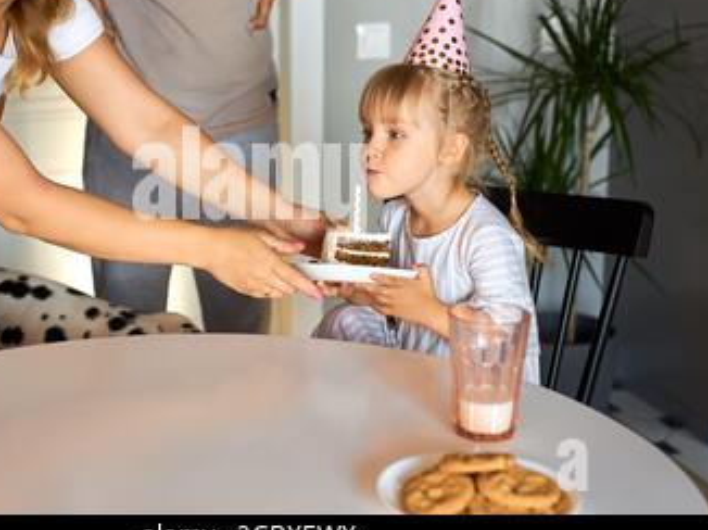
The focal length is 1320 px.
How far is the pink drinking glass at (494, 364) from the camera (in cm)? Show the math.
Edge pixels: (495, 303), (495, 441)
Actual size ≈ 14.8 cm
Size in the image = 441 - 303 = 138 px
Distance from the camera = focal length · actual size / size in the image = 1320 · 14.8 / 138 = 141.6 cm
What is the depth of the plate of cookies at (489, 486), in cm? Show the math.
Edge pixels: (376, 493), (575, 494)
Actual size ≈ 18.6 cm
Size in the image = √((575 - 376)² + (494 - 493)²) = 199 px
Distance from the camera = focal length · actual size / size in the image = 1320 · 18.6 / 199 = 123.4 cm
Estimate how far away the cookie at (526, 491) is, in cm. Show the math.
Edge pixels: (477, 490), (565, 491)
Actual size ≈ 8.2 cm
Size in the image = √((565 - 477)² + (491 - 490)²) = 88 px
Distance from the camera = focal length · actual size / size in the image = 1320 · 8.2 / 88 = 123.0 cm
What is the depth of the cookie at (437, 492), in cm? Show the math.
Edge pixels: (399, 492), (474, 492)
Actual size ≈ 7.0 cm
Size in the image = 474 - 399 = 75 px
Distance from the camera = focal length · actual size / size in the image = 1320 · 7.0 / 75 = 123.2 cm
